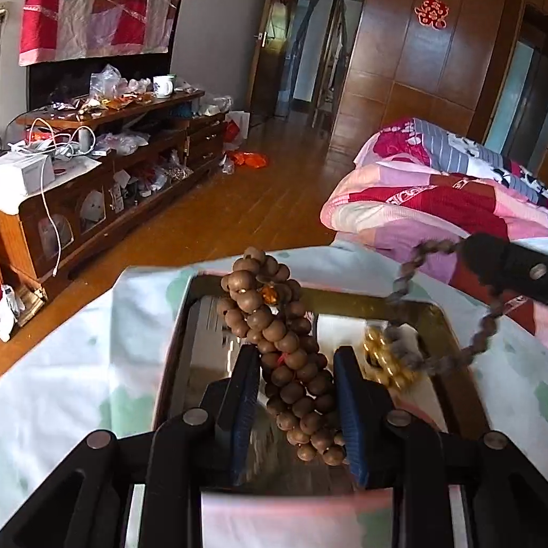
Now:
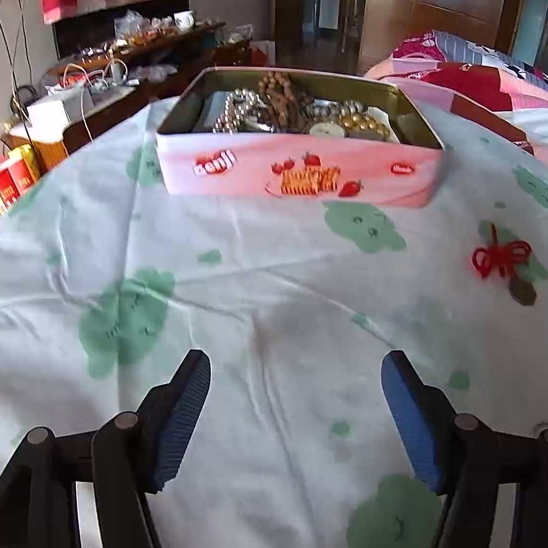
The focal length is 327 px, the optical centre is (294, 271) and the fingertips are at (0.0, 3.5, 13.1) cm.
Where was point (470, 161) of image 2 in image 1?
[497, 386]
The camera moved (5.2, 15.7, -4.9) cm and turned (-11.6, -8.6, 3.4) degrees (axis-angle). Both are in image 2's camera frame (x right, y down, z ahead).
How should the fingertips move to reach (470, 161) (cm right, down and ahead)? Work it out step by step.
Match in image 1: (497, 386)
Lens distortion: too large to triangulate
Estimated depth: about 27.1 cm
Right of the camera: about 17.1 cm
Down from the camera: about -10.6 cm
From the fingertips = (right, down, depth) - fingertips = (17.1, -10.6, 27.1) - (0.0, 3.5, 13.1) = (17.1, -14.1, 14.0) cm
Between the fingers? no
